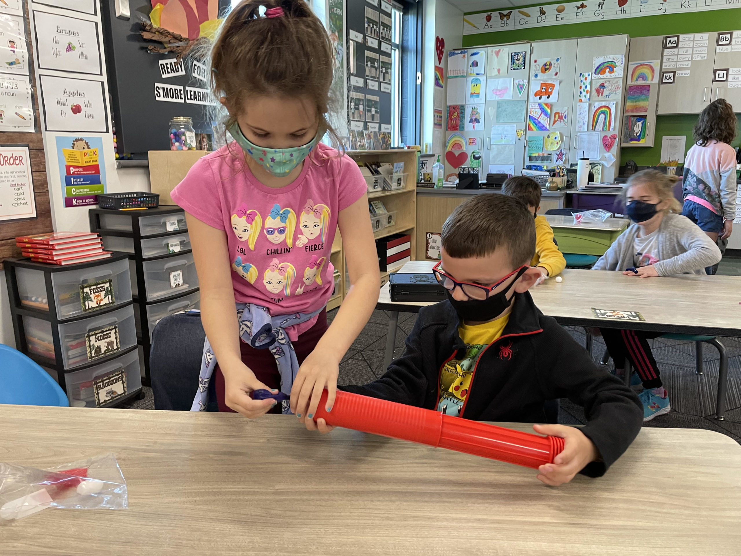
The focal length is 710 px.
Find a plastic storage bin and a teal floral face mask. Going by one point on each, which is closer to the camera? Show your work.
Plastic storage bin: at (77, 288), depth ≈ 221.1 cm
Teal floral face mask: at (273, 155), depth ≈ 107.8 cm
Depths: 107.8 < 221.1
Closer to the camera: teal floral face mask
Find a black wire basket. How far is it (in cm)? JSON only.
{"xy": [128, 200], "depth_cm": 243.0}
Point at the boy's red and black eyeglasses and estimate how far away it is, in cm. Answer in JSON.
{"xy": [467, 285], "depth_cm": 118.9}
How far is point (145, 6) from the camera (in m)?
2.593
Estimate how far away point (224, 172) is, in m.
1.189
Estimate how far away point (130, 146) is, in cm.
263.0
